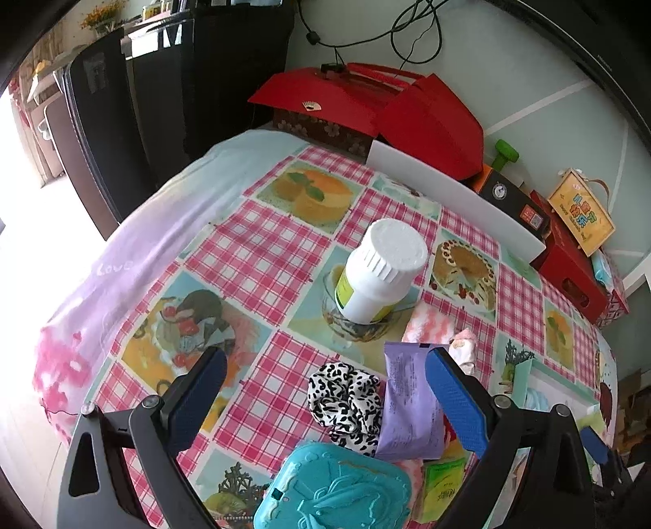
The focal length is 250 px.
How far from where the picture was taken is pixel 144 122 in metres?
0.465

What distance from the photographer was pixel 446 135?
325mm

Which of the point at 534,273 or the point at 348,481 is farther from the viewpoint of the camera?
the point at 534,273

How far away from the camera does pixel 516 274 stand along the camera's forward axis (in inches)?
12.52

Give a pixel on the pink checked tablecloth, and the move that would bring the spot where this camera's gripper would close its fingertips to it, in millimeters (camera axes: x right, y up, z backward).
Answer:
(260, 252), offset (-67, 64, -125)

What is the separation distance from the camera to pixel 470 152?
1.118ft

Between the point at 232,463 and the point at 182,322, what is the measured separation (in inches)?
5.20

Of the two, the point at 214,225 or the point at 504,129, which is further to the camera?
the point at 504,129

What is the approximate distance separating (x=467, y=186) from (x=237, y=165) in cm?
38.8

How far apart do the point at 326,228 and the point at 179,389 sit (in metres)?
0.249

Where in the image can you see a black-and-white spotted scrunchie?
[346, 407]

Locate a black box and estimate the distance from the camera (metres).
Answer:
(512,203), 0.339 metres

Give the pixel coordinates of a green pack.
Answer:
(441, 484)

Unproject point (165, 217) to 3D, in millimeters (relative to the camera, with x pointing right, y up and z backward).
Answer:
(-196, 77, -256)

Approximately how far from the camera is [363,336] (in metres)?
0.235

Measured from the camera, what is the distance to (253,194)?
0.297 meters

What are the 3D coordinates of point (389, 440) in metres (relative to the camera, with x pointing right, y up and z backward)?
(0.048, -0.117, -0.150)

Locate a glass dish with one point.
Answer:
(357,328)

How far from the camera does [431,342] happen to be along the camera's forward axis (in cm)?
19.8

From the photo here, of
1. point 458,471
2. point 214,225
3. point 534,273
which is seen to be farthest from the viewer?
point 534,273

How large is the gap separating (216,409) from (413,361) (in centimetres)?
16.8

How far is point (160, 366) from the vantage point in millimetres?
176

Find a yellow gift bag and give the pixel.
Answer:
(582, 211)
